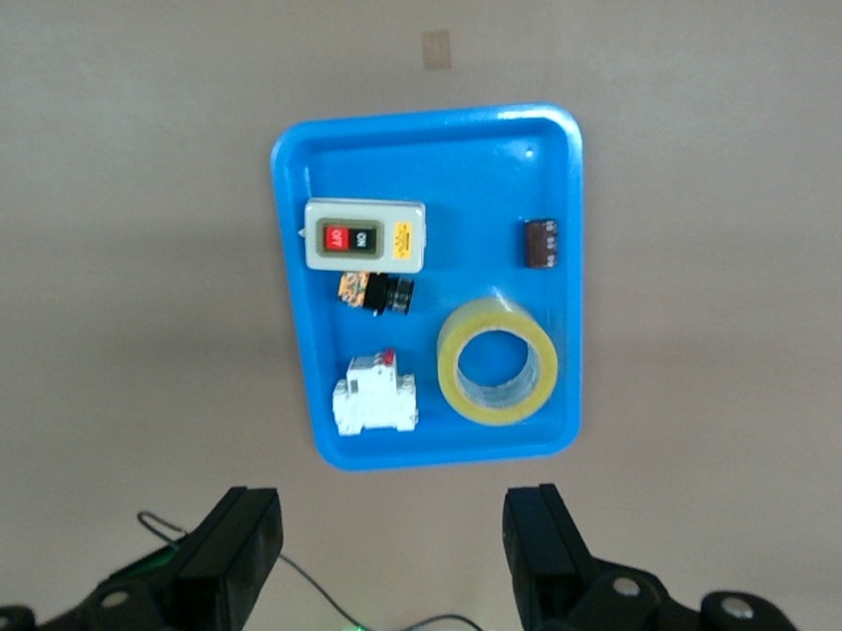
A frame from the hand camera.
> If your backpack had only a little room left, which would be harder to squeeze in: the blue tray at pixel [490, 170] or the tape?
the blue tray
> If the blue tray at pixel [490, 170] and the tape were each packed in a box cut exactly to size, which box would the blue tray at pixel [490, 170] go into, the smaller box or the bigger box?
the bigger box
